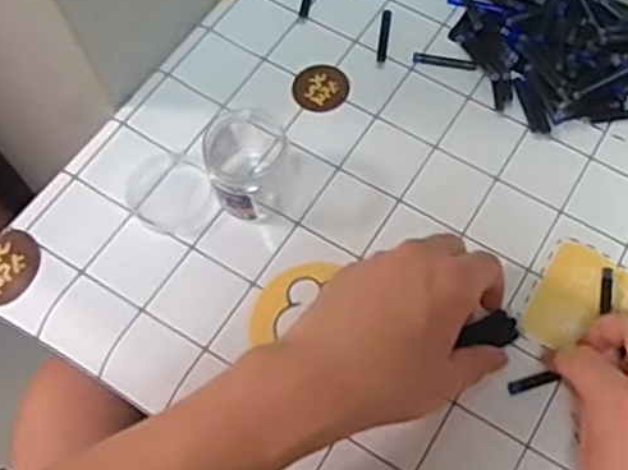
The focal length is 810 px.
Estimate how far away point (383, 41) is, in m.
0.60
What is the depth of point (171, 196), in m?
0.53
